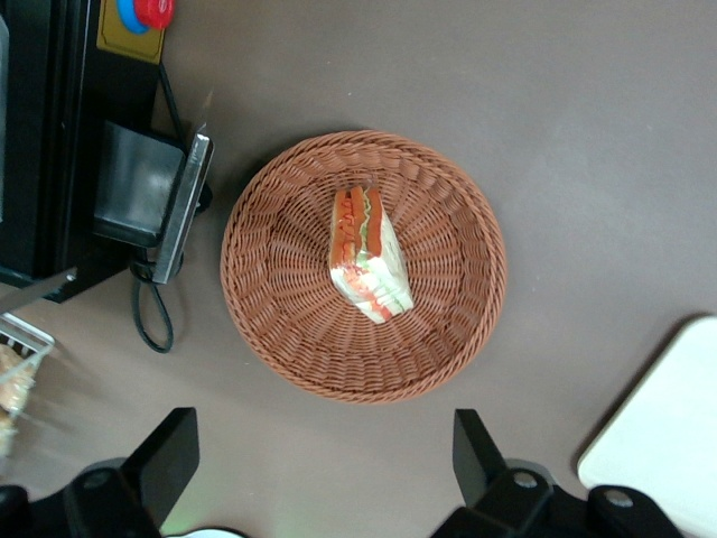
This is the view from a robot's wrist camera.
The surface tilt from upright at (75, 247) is 1 deg.
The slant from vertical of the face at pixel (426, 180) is 28 deg.
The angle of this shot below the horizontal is 72 deg.
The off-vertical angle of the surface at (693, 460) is 89 deg.
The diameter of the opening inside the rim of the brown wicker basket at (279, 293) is 0.275 meters.
